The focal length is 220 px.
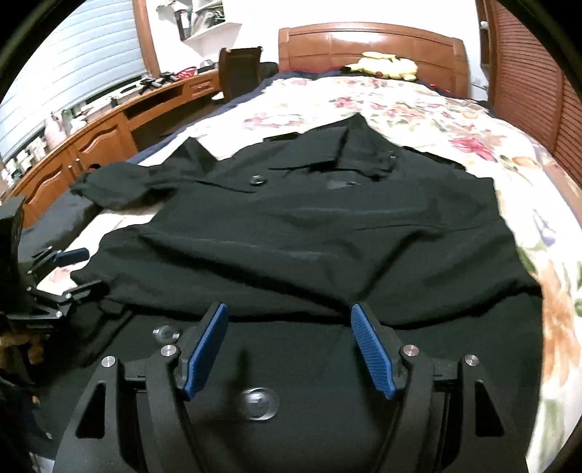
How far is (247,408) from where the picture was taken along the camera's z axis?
0.336ft

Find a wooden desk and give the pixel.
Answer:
(109,124)

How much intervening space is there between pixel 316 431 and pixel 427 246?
0.501 ft

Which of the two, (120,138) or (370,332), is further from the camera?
(120,138)

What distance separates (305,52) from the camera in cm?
128.2

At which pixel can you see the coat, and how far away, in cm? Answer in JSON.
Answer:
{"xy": [309, 233], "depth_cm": 18.3}

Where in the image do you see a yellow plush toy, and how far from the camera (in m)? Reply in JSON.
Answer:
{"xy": [386, 66], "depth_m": 0.999}

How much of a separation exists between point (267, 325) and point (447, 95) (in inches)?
72.30

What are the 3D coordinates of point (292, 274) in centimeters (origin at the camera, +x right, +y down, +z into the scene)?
(0.2, 1.9, 14.8)

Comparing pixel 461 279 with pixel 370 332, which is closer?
pixel 370 332

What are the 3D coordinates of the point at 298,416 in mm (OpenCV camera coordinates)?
(5, 93, 97)

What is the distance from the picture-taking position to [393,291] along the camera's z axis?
14.1 cm

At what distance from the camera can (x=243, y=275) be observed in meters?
0.155

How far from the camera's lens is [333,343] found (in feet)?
0.445

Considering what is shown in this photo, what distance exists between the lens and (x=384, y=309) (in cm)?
13.6

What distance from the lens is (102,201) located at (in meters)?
0.283

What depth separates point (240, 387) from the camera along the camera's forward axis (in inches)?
4.51

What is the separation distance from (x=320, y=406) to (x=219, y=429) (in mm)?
59

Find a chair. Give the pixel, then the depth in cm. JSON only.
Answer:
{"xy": [240, 73], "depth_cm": 94.3}

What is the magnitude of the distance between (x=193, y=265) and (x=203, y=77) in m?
1.631

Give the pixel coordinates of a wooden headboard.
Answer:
[371, 44]

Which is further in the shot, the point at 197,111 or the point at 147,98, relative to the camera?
the point at 197,111
